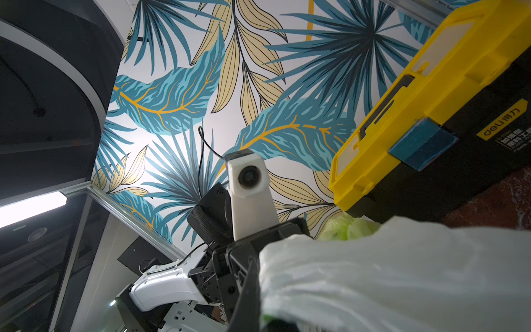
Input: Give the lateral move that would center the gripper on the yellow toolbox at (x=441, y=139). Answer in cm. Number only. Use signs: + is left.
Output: -26.1
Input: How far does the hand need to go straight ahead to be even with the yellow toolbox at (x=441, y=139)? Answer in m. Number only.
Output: 0.198
